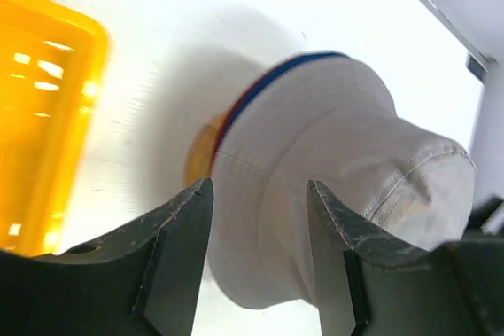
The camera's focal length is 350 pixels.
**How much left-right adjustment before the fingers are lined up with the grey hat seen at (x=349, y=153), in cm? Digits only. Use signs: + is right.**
5.7

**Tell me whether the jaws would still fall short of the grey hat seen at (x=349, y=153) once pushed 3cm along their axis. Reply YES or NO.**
YES

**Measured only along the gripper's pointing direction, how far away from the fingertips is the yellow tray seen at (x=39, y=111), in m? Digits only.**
0.121

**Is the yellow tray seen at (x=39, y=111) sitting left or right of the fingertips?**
left

